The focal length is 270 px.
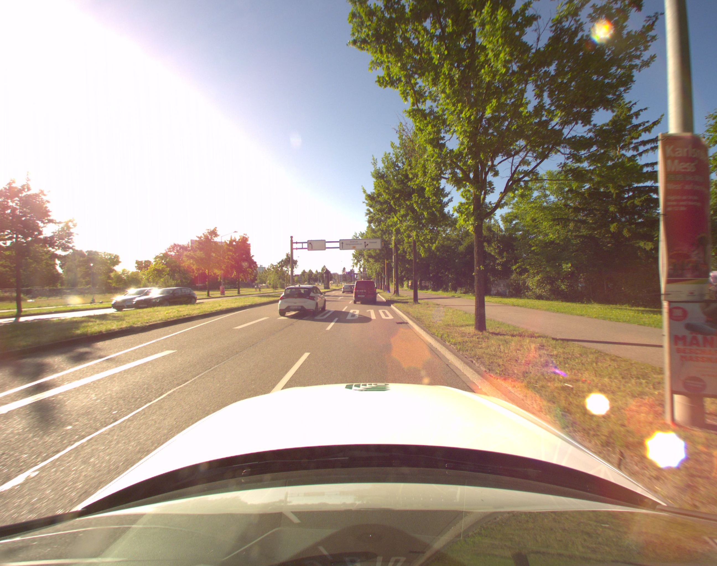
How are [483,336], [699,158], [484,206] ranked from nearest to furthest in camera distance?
[699,158] → [483,336] → [484,206]

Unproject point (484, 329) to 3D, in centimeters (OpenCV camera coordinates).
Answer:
(332, 130, 734)

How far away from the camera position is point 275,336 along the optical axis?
302 inches

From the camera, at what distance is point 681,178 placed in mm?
2663

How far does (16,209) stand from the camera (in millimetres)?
16865

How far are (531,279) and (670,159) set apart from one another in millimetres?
23439

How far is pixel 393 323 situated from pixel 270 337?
14.4 feet

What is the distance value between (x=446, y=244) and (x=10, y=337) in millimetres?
34933

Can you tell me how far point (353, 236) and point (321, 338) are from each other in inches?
1273

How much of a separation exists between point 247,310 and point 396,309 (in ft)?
27.0

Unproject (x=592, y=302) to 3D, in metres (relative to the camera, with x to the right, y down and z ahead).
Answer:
(13.69, 1.24, 16.07)

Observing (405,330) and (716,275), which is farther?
(716,275)

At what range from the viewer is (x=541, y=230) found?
17966mm

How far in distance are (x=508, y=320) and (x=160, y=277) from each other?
109ft

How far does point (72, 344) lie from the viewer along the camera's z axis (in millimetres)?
6661

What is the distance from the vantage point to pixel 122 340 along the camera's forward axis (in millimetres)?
7165

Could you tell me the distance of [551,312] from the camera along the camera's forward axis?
1047 centimetres

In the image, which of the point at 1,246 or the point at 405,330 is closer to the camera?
the point at 405,330

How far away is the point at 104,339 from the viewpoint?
7226 millimetres

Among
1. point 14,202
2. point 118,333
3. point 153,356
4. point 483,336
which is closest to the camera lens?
point 153,356

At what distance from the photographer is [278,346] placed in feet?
21.2

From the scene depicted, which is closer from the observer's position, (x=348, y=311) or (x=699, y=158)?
(x=699, y=158)

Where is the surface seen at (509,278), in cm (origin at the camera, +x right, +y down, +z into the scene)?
(1381, -29, 2530)
